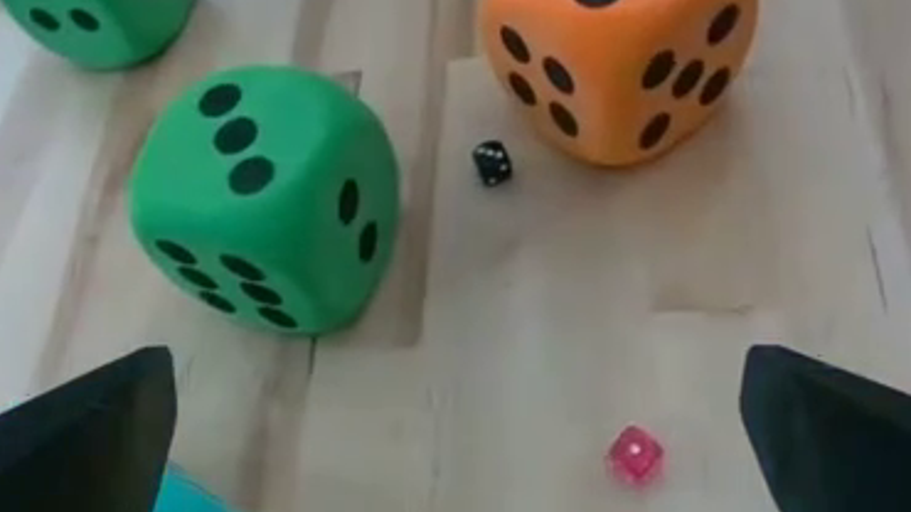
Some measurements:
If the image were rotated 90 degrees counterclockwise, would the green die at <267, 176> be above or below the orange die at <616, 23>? below
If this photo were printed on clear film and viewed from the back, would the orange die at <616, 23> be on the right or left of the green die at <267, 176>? left
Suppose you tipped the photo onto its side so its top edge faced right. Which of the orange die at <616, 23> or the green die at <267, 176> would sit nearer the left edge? the green die
